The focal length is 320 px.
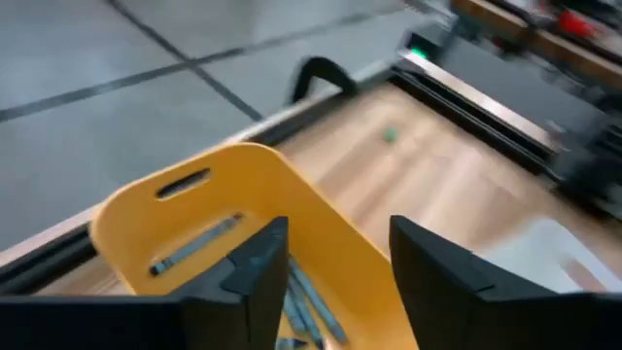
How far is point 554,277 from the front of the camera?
319 millimetres

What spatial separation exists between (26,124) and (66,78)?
36.0cm

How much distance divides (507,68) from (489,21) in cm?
21.3

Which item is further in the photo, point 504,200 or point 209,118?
point 209,118

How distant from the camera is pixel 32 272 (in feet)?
0.71

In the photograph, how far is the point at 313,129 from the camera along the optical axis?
428 mm

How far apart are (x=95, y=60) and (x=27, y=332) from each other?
6.903 feet

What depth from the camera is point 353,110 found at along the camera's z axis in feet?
1.59

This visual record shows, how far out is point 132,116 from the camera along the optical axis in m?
1.48

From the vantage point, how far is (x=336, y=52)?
2522mm

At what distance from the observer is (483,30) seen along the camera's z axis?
1.33 metres

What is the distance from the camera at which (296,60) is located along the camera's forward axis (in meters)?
2.25

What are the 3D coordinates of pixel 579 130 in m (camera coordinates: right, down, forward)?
(0.449, -0.079, 0.523)

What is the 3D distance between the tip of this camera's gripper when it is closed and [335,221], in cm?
13.7

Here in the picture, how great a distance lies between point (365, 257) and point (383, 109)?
0.33 m

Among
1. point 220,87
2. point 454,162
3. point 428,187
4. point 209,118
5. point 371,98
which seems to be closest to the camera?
point 428,187

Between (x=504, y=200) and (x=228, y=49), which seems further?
(x=228, y=49)

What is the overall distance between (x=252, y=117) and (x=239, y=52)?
684 mm

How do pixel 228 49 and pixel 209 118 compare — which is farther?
pixel 228 49

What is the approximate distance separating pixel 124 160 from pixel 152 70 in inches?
27.77

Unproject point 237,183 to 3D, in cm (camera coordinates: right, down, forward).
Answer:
(-6.7, 0.5, 28.2)

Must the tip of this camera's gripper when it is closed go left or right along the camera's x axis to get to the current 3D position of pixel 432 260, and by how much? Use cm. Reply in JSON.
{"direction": "right", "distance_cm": 1.9}

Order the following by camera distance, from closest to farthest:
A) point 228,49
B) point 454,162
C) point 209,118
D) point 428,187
point 428,187
point 454,162
point 209,118
point 228,49

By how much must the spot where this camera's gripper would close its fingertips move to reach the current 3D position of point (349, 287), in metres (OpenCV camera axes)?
(0.020, 0.072, 0.151)

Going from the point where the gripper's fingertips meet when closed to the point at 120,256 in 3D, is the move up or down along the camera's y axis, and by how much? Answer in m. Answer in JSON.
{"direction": "down", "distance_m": 0.033}

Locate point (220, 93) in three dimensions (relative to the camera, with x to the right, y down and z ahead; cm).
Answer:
(-52.3, -47.2, 177.0)

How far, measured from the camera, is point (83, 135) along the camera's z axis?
133.3 cm
